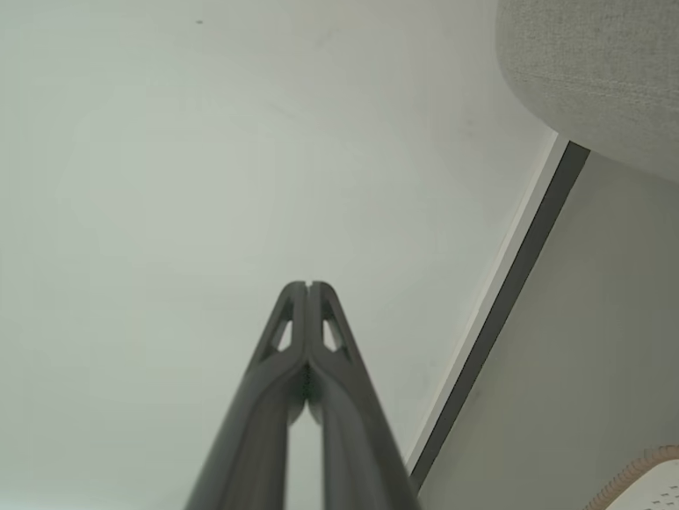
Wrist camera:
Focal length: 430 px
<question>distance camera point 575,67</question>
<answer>The camera is separated from point 575,67 by 26.8 centimetres.</answer>
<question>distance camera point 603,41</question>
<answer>The camera is separated from point 603,41 by 24.0 centimetres.</answer>
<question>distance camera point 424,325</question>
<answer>The camera is separated from point 424,325 by 77.4 centimetres.</answer>
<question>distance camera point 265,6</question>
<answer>The camera is separated from point 265,6 by 54.1 centimetres.</answer>
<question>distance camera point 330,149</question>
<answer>The camera is separated from point 330,149 by 62.6 centimetres.</answer>
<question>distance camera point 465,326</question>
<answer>The camera is separated from point 465,326 by 78.6 centimetres.</answer>
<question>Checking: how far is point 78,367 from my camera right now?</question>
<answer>The estimated depth of point 78,367 from the camera is 73.8 centimetres.</answer>
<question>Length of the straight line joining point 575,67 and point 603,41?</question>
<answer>The real-world distance between point 575,67 and point 603,41 is approximately 2.8 centimetres.</answer>
